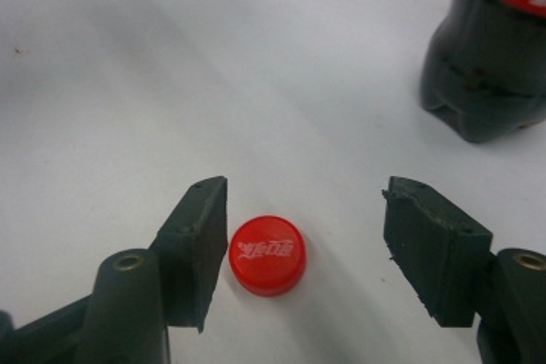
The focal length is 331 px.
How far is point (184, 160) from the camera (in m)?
0.162
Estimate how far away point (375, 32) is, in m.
0.199
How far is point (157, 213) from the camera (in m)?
0.148
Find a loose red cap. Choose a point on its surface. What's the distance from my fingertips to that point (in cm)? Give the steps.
Where the fingertips would meet: pixel (302, 201), depth ~ 11.2 cm
Loose red cap: pixel (269, 255), depth ~ 12.2 cm
Forward = object depth - fingertip depth = 12.2 - 11.2 = 1.0 cm
Right of the fingertips ~ -1.2 cm
Down from the fingertips ~ 2.1 cm
Straight-line distance = sqrt(forward**2 + right**2 + down**2) = sqrt(1.0**2 + (-1.2)**2 + 2.1**2) = 2.6 cm
